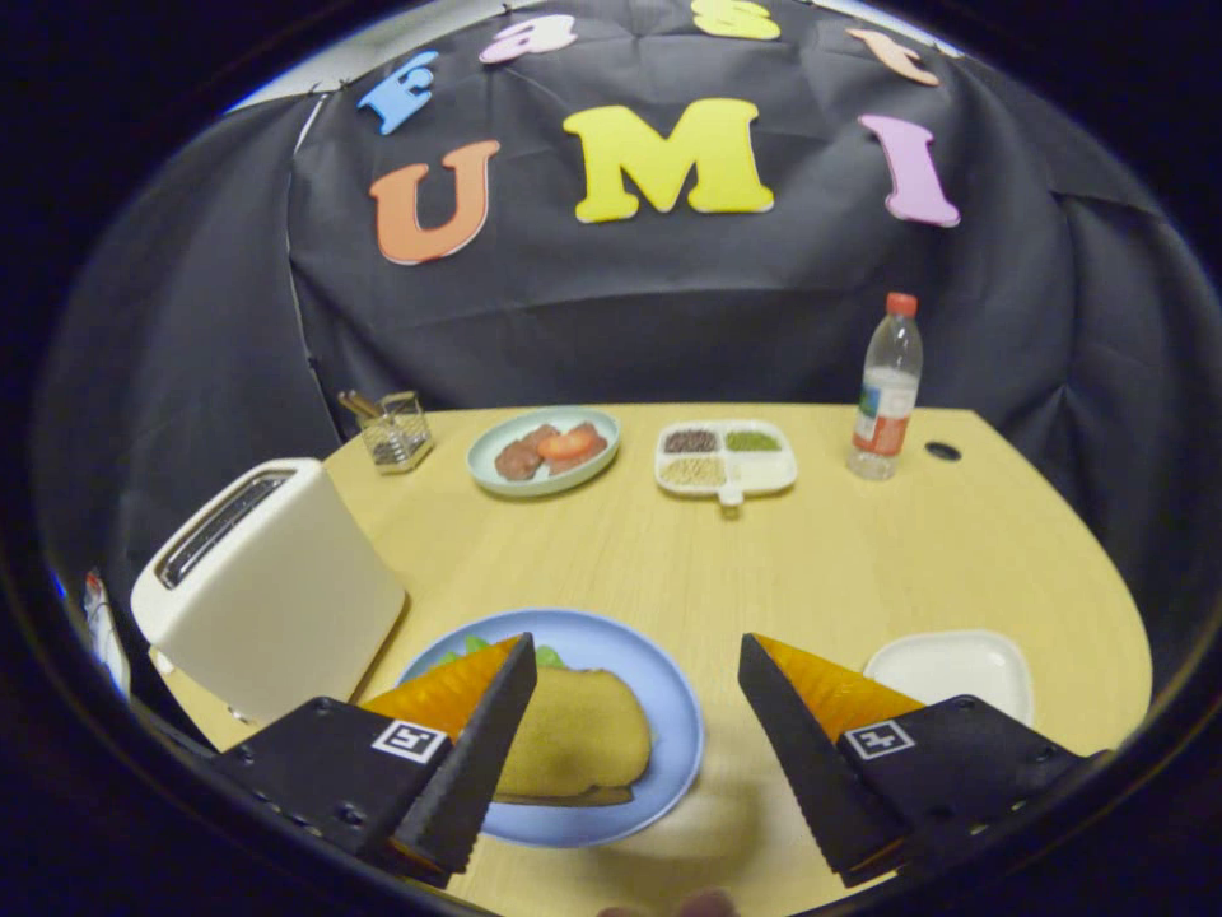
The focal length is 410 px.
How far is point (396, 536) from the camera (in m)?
0.392
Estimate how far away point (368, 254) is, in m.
0.594
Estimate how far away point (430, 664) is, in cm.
22.2
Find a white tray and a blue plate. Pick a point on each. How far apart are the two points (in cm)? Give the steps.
White tray: at (760, 473), depth: about 43.9 cm
Blue plate: at (596, 645), depth: about 24.8 cm
Gap across the image: about 20.2 cm
Depth gap = 43.9 - 24.8 = 19.1 cm
Straight-line distance = sqrt(gap across the image^2 + depth gap^2) = sqrt(20.2^2 + 19.1^2) = 27.8 cm
